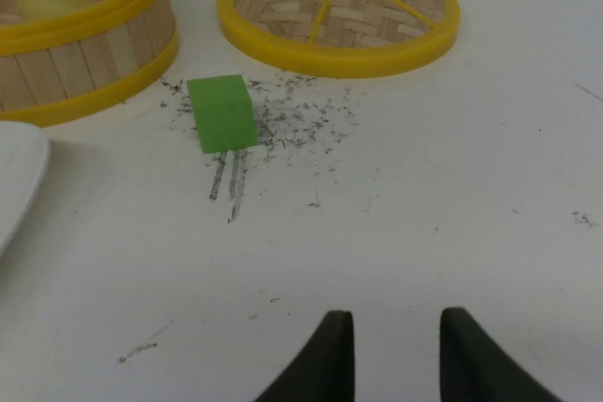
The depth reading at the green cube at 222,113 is 31.7 cm.
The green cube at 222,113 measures 3.6 cm across.
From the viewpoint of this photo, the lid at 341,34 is 43.4 cm away.
